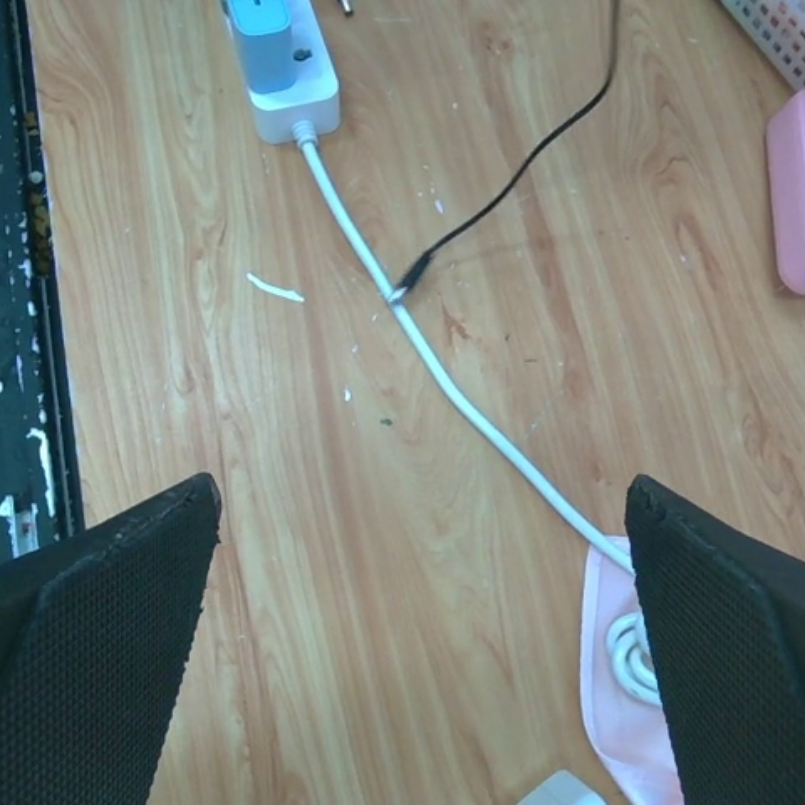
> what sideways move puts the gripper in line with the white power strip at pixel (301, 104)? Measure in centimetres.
Approximately 7.6 centimetres to the left.
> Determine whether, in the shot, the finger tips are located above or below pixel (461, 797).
In the shot, the finger tips are above pixel (461, 797).
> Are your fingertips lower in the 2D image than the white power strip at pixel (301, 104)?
Yes.
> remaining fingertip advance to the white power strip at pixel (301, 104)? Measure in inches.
Around 11.6 inches forward.
